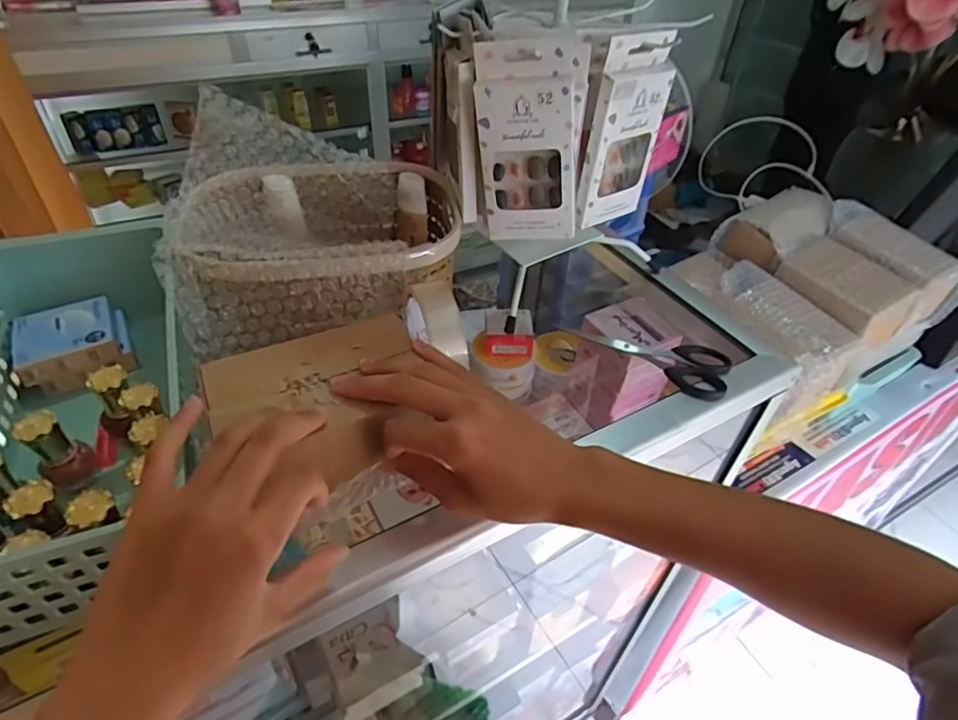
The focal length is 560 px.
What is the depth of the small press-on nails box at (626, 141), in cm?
44.2
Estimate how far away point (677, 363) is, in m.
0.49
